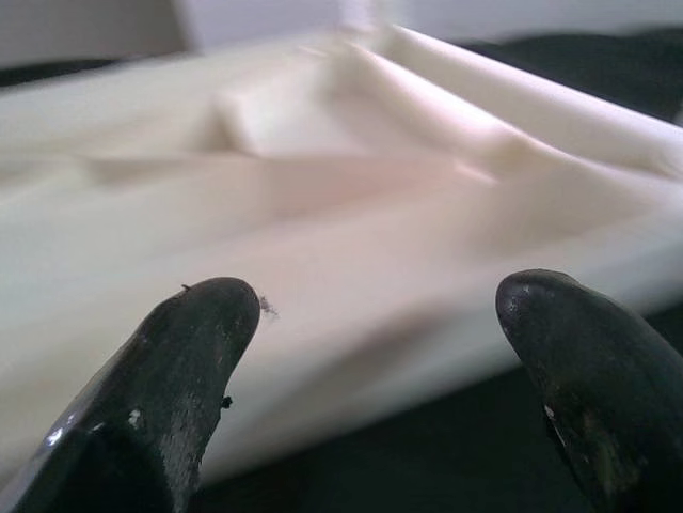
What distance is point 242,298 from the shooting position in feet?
0.31

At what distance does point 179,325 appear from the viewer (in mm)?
72

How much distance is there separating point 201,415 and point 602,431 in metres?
0.06

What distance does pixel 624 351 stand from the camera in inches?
2.52

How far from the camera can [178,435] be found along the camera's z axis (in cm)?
6.5

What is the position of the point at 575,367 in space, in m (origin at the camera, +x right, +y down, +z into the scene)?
(0.039, 0.019, 0.072)

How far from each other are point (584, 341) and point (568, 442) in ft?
0.06

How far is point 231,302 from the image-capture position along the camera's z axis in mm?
89

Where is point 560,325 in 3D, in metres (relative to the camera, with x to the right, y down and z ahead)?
(0.039, 0.013, 0.077)

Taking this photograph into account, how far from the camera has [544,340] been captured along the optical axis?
0.268 ft

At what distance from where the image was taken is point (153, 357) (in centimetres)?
6.5

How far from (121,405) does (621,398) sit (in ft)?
0.23

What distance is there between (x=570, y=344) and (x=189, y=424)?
6.4cm

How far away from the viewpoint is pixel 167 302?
0.261 feet

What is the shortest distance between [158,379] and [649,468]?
69 millimetres

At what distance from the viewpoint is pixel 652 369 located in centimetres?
6.1

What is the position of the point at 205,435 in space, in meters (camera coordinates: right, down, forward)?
(-0.024, 0.032, 0.075)
